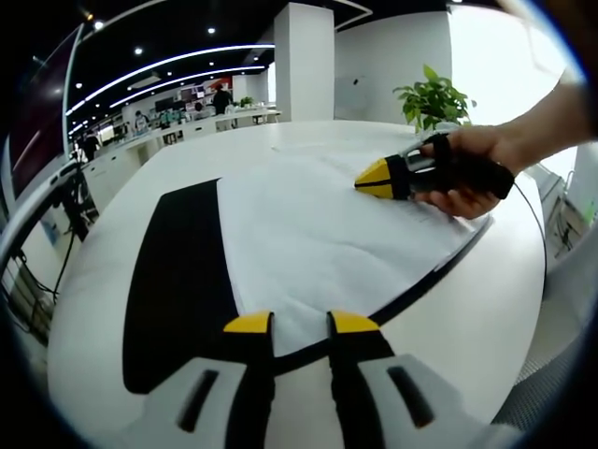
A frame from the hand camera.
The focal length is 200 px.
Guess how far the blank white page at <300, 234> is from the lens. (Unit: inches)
Close to 7.5 inches.

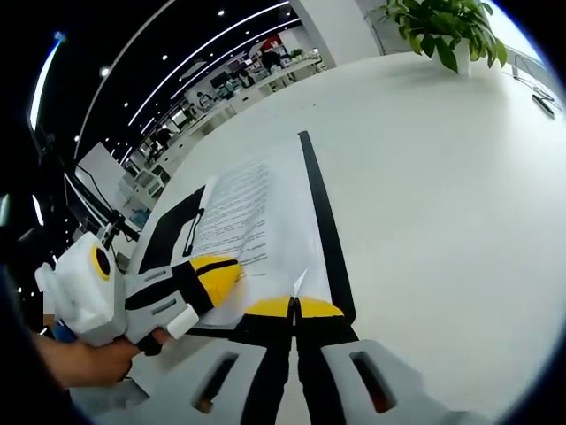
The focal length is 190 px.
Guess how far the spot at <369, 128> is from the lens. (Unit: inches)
Close to 9.5 inches.

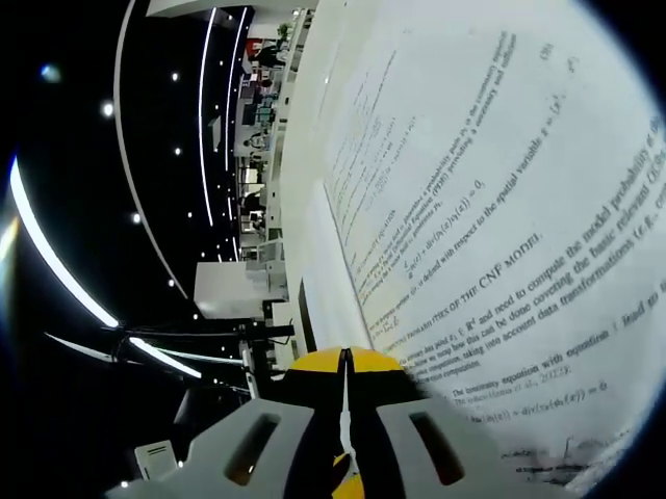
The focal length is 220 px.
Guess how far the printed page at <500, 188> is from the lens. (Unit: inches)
Close to 1.6 inches.

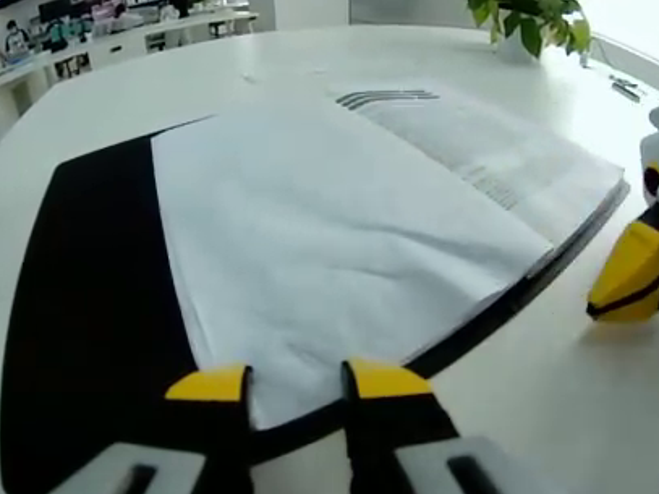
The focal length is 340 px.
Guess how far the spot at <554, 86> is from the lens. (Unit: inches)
Close to 19.8 inches.

